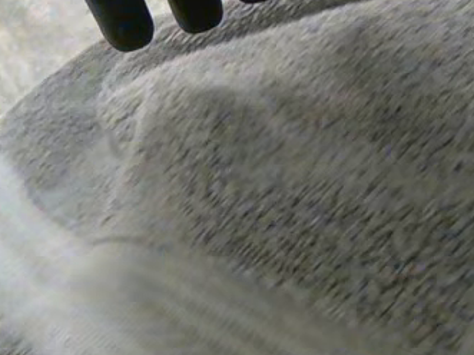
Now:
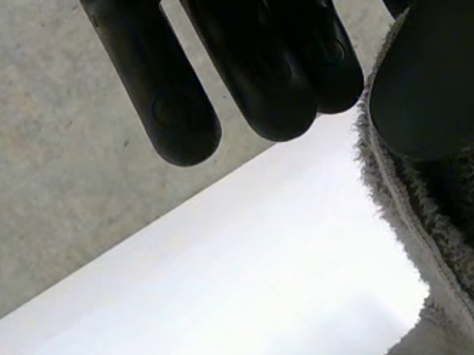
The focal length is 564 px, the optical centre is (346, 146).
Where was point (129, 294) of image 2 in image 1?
out of view
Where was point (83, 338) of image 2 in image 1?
out of view
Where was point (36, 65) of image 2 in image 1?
out of view
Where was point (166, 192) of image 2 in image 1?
out of view
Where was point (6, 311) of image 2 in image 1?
out of view
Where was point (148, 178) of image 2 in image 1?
out of view
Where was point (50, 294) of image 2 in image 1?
out of view
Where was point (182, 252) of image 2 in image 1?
out of view
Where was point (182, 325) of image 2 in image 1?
out of view
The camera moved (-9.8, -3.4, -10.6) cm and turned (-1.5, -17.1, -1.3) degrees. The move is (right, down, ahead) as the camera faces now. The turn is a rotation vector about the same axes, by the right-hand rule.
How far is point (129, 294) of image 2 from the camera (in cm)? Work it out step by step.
In image 1: out of view, so can't triangulate
Estimated depth ≈ 55.0 cm
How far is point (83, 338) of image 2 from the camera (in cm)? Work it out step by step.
In image 1: out of view, so can't triangulate
Estimated depth ≈ 50.9 cm
